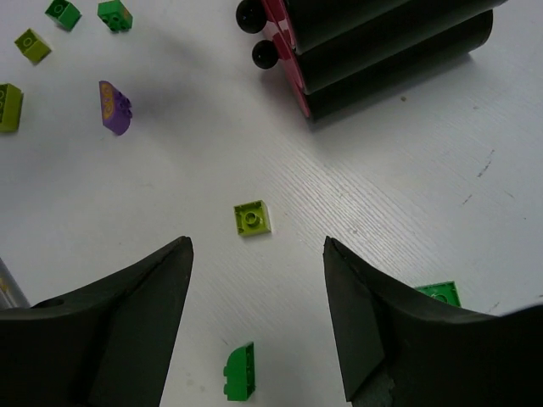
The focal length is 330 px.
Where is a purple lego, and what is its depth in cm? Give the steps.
Position in the image: (115, 103)
Endpoints: (114, 87), (118, 134)
Apparent size = √((118 − 114)² + (134 − 87)²) = 47 px
True size ≈ 5.8 cm
Depth = focal length × true size / apparent size = 330 × 5.8 / 47 = 40.7 cm
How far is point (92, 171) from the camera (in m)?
0.428
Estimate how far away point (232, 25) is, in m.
0.432
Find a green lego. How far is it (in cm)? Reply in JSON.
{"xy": [240, 386], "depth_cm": 30.7}
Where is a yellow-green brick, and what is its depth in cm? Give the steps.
Position in the image: (35, 48)
Endpoints: (22, 35), (43, 57)
Apparent size = √((43 − 22)² + (57 − 35)²) = 30 px
True size ≈ 4.2 cm
Depth = focal length × true size / apparent size = 330 × 4.2 / 30 = 46.2 cm
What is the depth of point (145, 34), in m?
0.459
